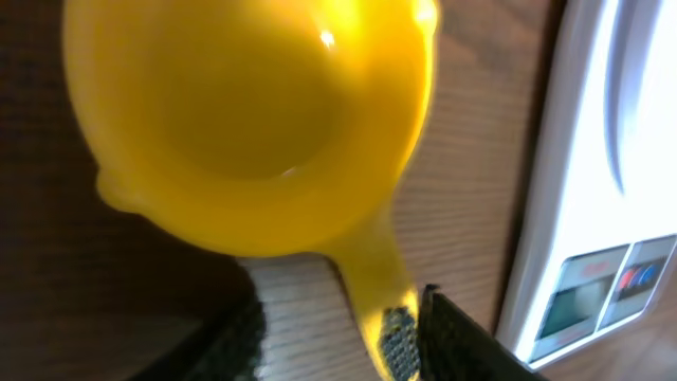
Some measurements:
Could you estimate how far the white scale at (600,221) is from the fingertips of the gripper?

Something like 12.8 cm.

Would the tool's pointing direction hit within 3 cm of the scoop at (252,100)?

no

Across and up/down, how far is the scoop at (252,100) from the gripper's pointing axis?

Go 2.0 cm left and 5.6 cm up.

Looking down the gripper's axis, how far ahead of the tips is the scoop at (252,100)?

Approximately 1.2 cm.

